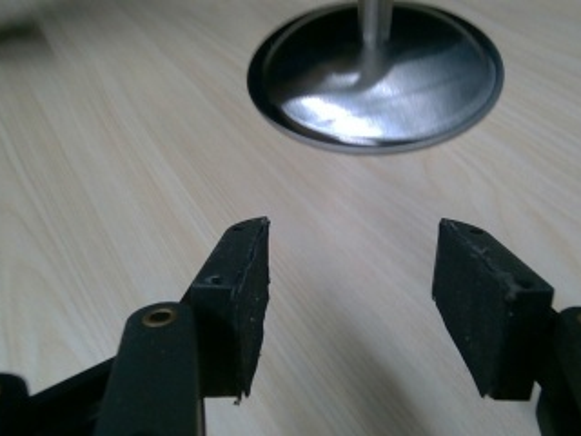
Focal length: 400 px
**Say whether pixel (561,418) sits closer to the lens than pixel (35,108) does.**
yes

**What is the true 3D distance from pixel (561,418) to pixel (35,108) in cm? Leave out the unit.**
29.5

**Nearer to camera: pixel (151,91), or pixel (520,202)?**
pixel (520,202)

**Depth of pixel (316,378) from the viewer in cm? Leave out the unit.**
13.8

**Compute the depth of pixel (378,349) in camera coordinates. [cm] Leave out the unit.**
14.0

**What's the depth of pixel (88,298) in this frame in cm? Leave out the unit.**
16.9

